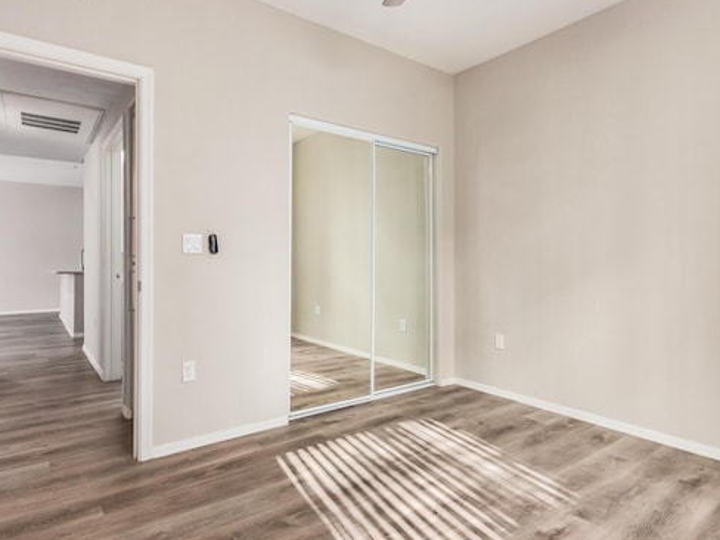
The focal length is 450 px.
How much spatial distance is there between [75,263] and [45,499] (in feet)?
27.0

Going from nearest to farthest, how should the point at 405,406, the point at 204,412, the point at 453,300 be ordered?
the point at 204,412, the point at 405,406, the point at 453,300

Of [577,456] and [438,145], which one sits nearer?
[577,456]

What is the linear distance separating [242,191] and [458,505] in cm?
213

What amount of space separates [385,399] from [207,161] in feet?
7.64

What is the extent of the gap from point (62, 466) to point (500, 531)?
226 cm

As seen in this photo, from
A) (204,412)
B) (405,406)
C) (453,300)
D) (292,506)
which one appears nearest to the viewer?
(292,506)

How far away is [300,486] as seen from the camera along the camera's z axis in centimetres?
227

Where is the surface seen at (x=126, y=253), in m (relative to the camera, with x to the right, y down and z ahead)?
(-1.82, -0.13, 3.33)

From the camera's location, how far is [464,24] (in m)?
3.32

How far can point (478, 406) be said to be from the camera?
3.62m

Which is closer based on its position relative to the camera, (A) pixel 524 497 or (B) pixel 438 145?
(A) pixel 524 497

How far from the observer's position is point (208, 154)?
2.68 metres

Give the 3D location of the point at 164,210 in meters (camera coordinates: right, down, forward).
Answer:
(-1.14, -0.35, 2.52)

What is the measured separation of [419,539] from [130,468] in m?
1.56

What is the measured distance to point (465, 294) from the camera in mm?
4155

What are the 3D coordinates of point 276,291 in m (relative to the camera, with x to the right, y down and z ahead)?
(-0.58, 0.15, 3.05)

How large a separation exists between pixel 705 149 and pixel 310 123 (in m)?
2.45

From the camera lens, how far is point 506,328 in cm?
386

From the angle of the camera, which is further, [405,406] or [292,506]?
[405,406]

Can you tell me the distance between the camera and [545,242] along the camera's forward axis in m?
3.58

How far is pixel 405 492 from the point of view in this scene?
2.27 metres

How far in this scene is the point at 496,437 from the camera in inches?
118
